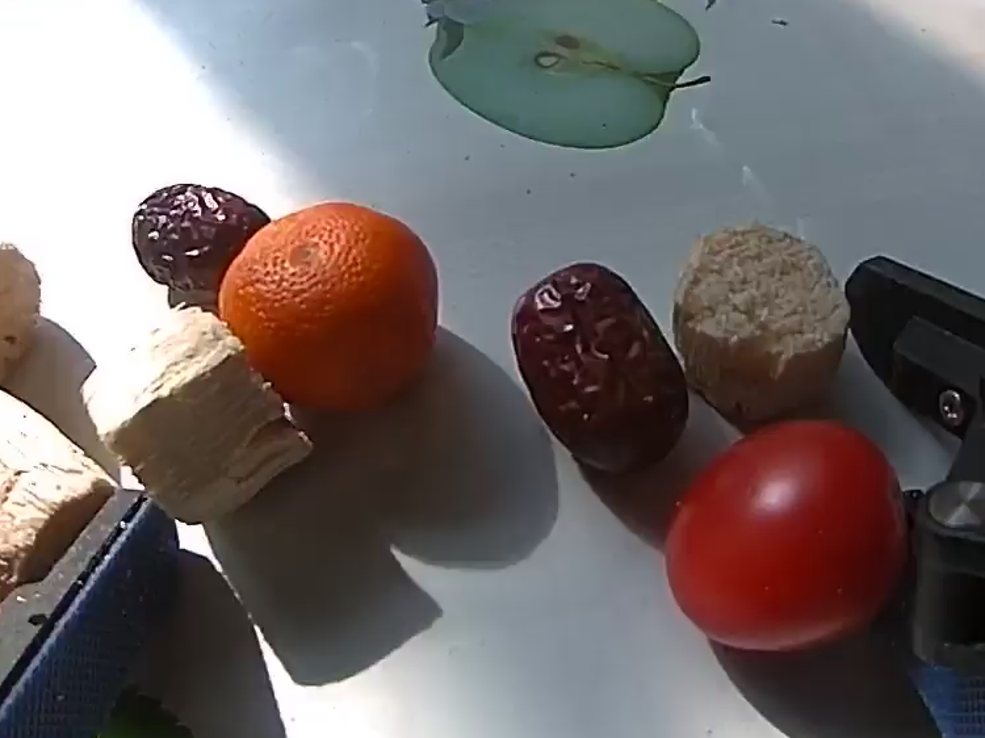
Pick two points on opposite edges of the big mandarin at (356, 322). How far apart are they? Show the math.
True size: about 3.1 cm
Edge pixels: (262, 228), (413, 379)
Size in the image = sqrt((413 - 262)^2 + (379 - 228)^2) = 214 px
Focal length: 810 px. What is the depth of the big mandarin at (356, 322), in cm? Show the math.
Distance from the camera = focal length * true size / size in the image = 810 * 3.1 / 214 = 11.7 cm
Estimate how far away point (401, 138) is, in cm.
15.8
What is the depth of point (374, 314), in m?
0.11
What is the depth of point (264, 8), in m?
0.18
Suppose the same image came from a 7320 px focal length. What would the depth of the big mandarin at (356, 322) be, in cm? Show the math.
Distance from the camera = focal length * true size / size in the image = 7320 * 3.1 / 214 = 106.0 cm
